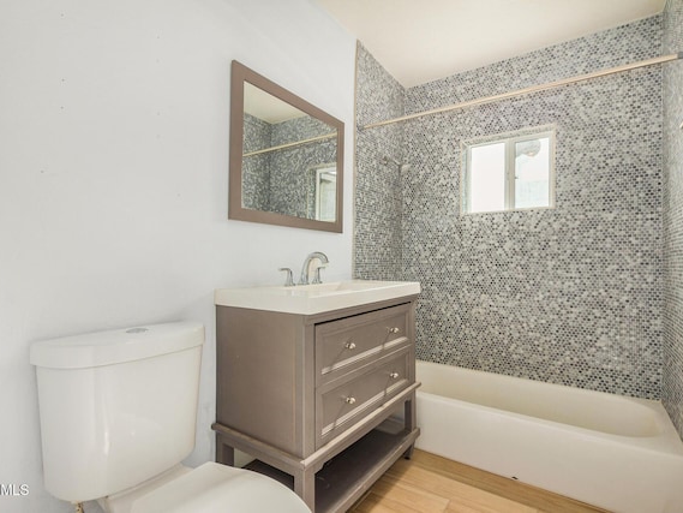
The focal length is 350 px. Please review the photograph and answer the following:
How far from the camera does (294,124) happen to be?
188cm

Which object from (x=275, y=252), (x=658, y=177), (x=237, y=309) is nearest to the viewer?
(x=237, y=309)

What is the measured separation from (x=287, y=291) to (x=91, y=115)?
2.87 ft

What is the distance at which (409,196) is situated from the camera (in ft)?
9.79

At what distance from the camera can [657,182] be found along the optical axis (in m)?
2.15

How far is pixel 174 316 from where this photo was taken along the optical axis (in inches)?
51.6

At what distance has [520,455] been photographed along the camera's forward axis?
1.80 meters

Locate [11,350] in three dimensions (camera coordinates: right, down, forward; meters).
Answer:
(-0.89, 0.25, 0.91)

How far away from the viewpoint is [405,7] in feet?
6.89

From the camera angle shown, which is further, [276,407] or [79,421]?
[276,407]

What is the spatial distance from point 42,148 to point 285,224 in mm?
1001

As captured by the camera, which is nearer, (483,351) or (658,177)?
(658,177)

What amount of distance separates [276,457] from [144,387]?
54 cm

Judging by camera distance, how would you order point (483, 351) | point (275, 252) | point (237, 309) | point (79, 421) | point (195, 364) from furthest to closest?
point (483, 351), point (275, 252), point (237, 309), point (195, 364), point (79, 421)

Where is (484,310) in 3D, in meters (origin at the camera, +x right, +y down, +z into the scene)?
(1.05, 0.40, 2.64)

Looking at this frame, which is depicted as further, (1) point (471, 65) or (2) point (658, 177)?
(1) point (471, 65)

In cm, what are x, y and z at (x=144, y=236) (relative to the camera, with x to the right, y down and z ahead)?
(-70, -7, 122)

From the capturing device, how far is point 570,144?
2378 mm

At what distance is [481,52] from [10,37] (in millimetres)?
2629

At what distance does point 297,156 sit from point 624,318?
7.20ft

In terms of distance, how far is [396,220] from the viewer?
2947 millimetres

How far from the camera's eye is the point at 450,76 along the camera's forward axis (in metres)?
2.85

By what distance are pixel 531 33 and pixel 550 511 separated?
2.70 meters
